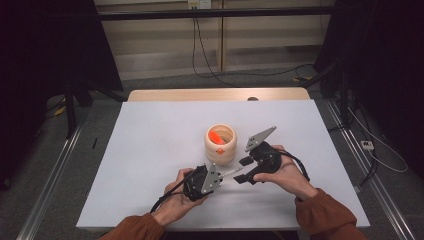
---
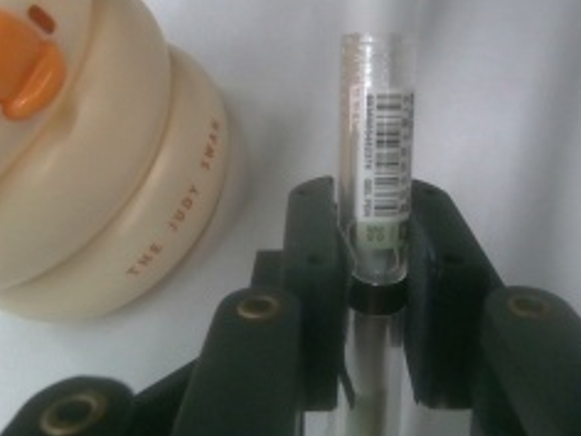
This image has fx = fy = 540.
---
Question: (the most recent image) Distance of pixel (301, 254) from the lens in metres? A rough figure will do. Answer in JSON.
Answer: {"answer_m": 0.08}

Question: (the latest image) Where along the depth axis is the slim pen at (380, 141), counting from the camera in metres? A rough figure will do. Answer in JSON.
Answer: {"answer_m": 0.08}

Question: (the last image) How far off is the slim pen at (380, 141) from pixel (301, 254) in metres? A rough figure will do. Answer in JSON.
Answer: {"answer_m": 0.02}

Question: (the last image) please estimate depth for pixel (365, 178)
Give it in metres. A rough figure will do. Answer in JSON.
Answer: {"answer_m": 0.08}

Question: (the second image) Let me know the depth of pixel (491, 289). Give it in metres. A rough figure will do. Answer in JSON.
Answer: {"answer_m": 0.07}

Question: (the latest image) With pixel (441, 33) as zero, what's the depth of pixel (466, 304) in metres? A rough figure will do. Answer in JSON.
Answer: {"answer_m": -0.10}

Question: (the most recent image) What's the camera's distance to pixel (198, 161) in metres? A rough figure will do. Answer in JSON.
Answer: {"answer_m": 0.16}

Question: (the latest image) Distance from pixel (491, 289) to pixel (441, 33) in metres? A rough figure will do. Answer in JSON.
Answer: {"answer_m": 0.12}

